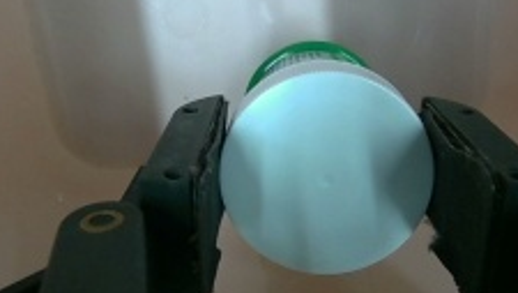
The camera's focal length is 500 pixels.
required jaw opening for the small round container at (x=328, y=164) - 3.2 centimeters.
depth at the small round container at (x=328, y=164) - 7.5 centimeters.
